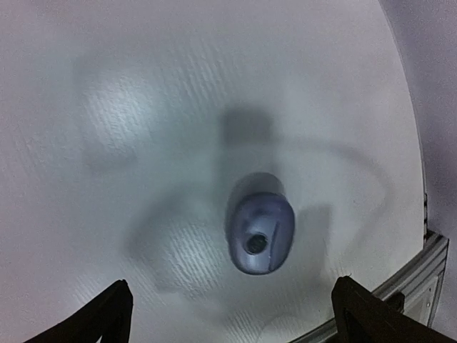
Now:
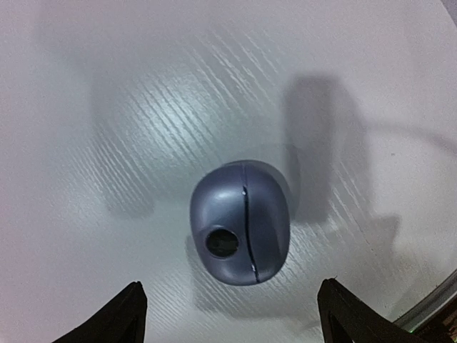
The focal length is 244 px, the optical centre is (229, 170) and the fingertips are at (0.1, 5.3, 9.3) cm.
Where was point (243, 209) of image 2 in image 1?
[274, 224]
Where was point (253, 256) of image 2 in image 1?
[272, 255]
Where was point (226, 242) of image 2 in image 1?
[259, 244]
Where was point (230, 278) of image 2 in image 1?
[252, 269]
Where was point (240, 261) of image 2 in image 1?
[263, 258]
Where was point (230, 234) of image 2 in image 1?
[264, 239]
